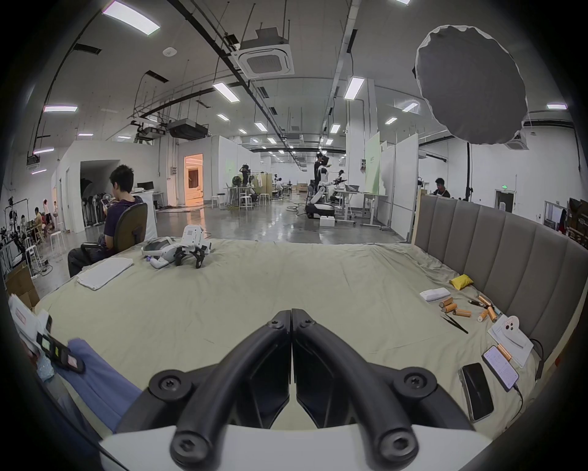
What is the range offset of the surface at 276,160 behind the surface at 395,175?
About 406 cm
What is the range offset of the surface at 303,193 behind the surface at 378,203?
About 301 cm
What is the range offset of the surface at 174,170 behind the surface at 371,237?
About 313 cm
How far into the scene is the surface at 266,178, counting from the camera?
About 661 cm
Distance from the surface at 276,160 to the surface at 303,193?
About 187 cm
